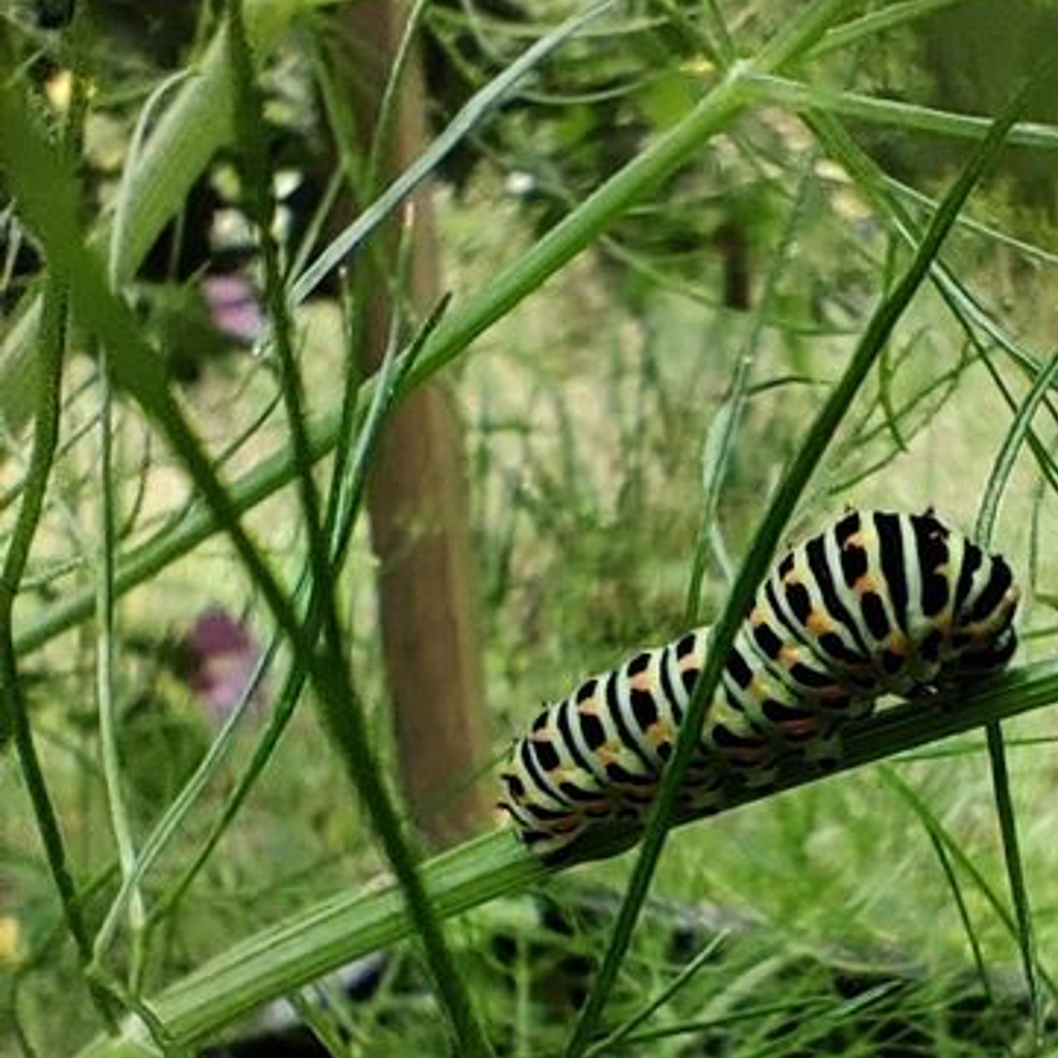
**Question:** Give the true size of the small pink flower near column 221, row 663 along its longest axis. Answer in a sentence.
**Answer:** The longest measurement of the small pink flower near column 221, row 663 is around 0.05m.

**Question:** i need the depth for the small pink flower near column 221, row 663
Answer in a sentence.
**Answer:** Seen from the camera, the small pink flower near column 221, row 663 lies at a depth of 1.42m.

